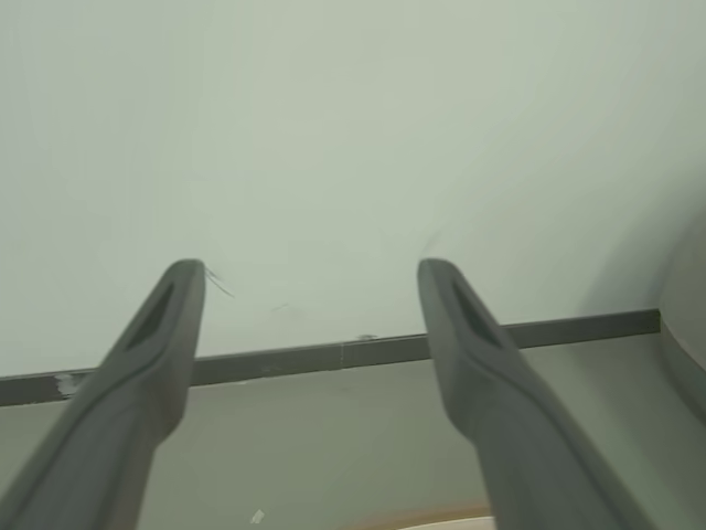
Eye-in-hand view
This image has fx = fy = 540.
Input: Which is at less depth: pixel (183, 178) or pixel (448, 525)?
Output: pixel (448, 525)
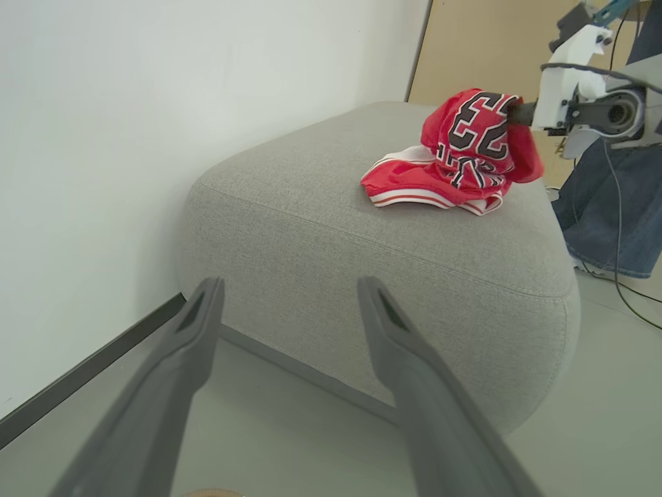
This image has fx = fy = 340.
Input: Which is at less depth: pixel (363, 443) or pixel (20, 70)?
Output: pixel (20, 70)
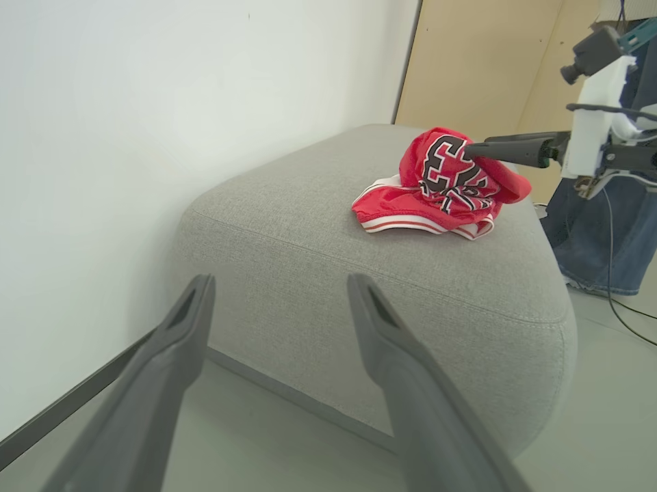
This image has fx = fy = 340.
Input: Which is at less depth: pixel (279, 434) or pixel (235, 228)?
Output: pixel (235, 228)
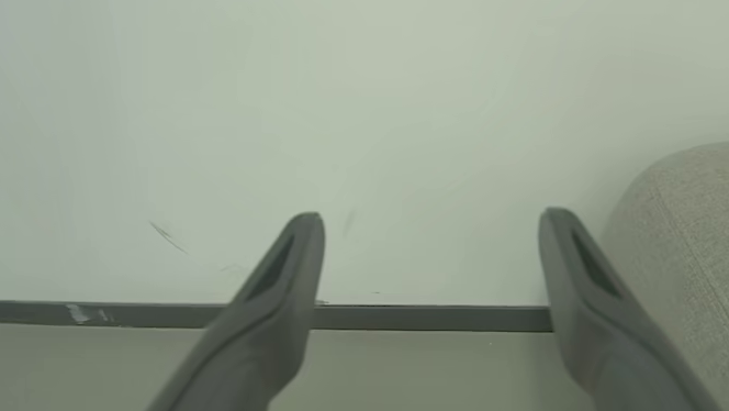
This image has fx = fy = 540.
Input: Which is at less depth: pixel (304, 410) or pixel (597, 156)?
Output: pixel (597, 156)
